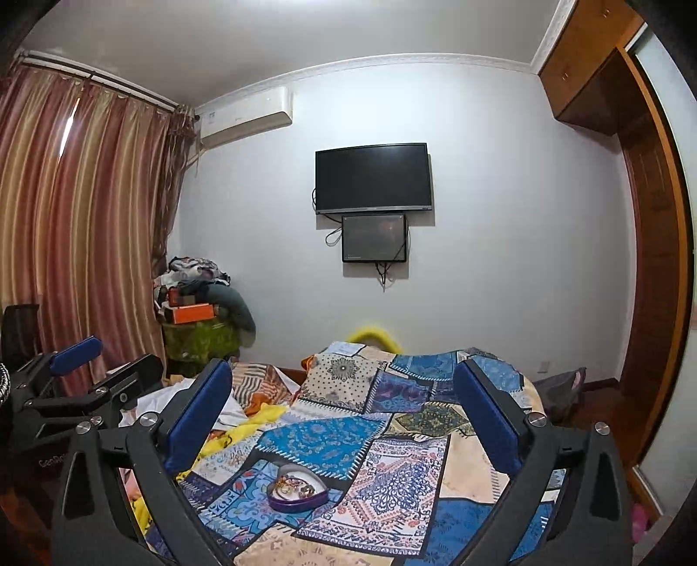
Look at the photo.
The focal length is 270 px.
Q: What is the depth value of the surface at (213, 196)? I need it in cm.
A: 198.5 cm
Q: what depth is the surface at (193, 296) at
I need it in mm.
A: 1602 mm
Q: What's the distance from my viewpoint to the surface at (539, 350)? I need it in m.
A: 1.418 m
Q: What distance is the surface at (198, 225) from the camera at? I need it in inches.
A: 80.4 in
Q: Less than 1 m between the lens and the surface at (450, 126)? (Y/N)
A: N
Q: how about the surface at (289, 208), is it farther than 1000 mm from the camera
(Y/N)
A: Y
